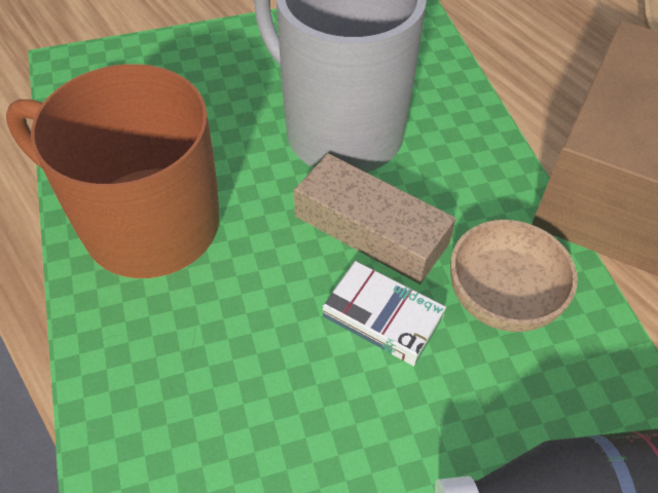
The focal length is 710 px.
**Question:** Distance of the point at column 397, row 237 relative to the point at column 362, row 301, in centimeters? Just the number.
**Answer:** 3.9

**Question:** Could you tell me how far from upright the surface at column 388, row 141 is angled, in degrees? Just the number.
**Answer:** 2

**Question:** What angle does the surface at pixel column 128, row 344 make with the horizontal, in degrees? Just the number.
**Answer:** 0

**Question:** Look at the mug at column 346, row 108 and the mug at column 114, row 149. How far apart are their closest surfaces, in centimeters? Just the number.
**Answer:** 5.4

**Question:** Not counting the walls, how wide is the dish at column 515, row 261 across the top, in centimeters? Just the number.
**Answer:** 6.0

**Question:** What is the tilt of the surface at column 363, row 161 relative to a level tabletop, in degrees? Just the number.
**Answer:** 88

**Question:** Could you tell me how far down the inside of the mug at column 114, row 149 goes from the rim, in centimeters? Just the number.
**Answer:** 7.6

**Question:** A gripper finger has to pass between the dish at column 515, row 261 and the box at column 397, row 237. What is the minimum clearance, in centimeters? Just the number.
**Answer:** 0.8

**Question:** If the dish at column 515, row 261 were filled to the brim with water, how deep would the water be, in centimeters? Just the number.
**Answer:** 1.7

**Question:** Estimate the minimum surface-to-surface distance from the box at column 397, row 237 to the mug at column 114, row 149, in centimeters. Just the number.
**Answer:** 4.2

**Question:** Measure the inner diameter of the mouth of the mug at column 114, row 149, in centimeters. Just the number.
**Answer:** 8.0

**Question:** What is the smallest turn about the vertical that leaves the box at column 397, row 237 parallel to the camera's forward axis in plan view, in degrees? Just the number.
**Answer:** 57

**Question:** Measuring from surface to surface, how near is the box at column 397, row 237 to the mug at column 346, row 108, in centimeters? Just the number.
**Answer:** 0.5

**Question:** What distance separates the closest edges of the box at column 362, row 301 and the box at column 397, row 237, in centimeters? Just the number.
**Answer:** 1.2

